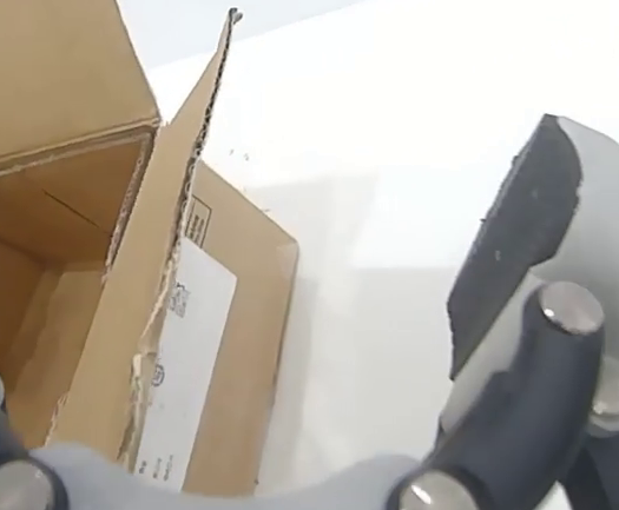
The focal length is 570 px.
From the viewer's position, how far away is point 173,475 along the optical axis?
30.6cm

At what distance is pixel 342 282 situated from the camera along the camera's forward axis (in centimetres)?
40.2

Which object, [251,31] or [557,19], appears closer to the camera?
[557,19]

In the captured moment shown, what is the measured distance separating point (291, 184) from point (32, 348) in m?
0.27

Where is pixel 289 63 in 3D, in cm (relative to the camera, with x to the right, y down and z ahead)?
(-2.4, -17.9, 52.5)

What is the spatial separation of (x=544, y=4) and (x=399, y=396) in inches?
11.72

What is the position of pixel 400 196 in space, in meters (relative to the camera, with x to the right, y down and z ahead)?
(0.059, -0.039, 0.407)

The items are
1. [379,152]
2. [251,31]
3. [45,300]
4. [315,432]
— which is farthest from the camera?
[251,31]

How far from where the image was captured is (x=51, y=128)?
1.126 ft

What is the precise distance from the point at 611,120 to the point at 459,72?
0.12 metres

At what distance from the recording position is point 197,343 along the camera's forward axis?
32.0cm

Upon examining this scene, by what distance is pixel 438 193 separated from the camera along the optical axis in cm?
39.3

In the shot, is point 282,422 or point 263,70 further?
point 263,70

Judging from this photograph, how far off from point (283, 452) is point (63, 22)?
0.29 m

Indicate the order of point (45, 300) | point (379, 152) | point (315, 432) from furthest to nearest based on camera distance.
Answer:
point (45, 300), point (379, 152), point (315, 432)

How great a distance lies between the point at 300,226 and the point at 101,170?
0.15m

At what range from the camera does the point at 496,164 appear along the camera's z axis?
0.38m

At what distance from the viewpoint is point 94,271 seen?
1.716 ft

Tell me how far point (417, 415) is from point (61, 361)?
308 millimetres

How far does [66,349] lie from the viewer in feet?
1.62

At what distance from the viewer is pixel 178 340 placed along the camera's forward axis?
0.30m

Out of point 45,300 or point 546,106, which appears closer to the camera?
point 546,106

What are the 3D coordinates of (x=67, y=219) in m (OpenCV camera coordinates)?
(-0.200, -0.024, 0.442)
